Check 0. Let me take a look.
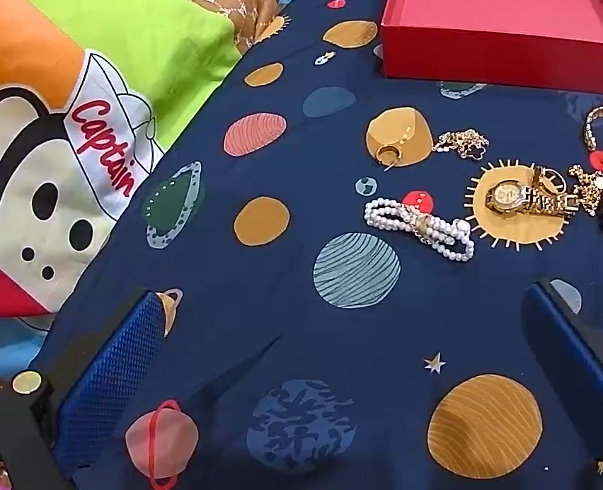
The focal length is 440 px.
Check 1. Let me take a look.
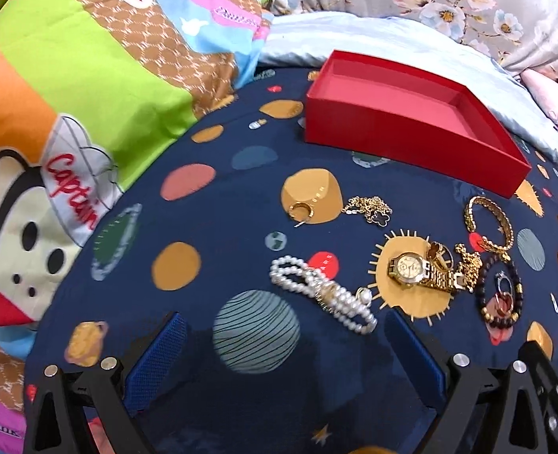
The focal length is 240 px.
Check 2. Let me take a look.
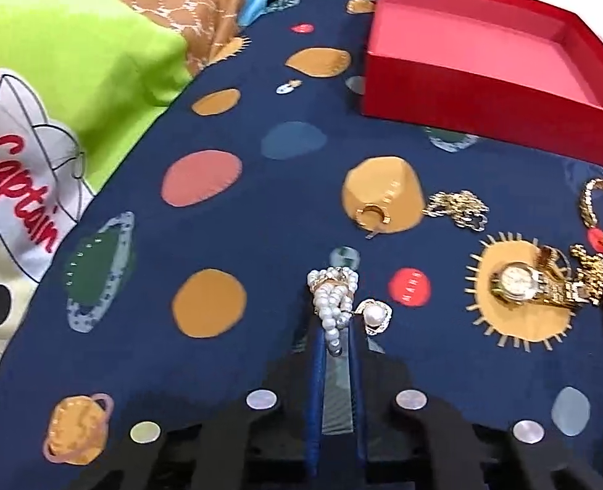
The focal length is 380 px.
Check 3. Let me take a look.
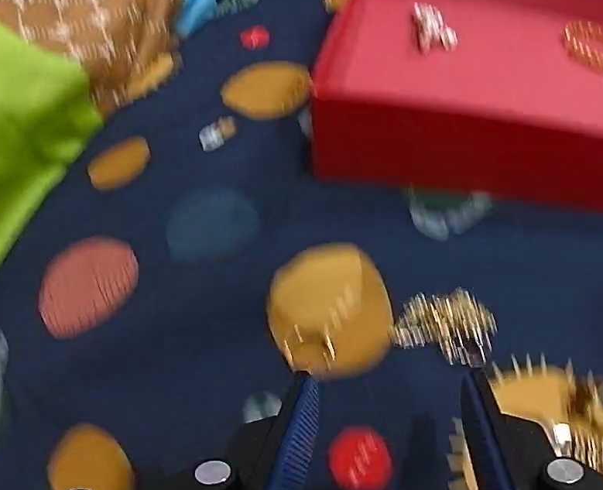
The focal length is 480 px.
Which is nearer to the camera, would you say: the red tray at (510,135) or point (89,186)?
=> The red tray at (510,135).
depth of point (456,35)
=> About 292 mm.
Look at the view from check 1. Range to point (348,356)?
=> About 113 mm.
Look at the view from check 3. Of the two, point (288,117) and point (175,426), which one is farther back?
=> Point (288,117).
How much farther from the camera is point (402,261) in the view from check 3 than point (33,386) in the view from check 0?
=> 112 mm.
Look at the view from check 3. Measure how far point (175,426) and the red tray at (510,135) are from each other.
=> About 166 mm.
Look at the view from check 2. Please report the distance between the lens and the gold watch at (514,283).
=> About 166 mm.
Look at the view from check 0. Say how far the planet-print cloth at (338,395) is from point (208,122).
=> About 234 mm.
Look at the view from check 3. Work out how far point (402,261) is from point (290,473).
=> About 111 mm.
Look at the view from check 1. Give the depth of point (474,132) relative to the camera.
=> About 250 mm.
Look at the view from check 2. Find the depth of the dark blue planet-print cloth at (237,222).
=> About 198 mm.
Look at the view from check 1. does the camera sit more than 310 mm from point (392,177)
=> Nope.
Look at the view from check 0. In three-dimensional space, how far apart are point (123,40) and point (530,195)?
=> About 301 mm.
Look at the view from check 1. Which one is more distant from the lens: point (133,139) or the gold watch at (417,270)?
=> Point (133,139).
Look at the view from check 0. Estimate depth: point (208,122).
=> About 335 mm.
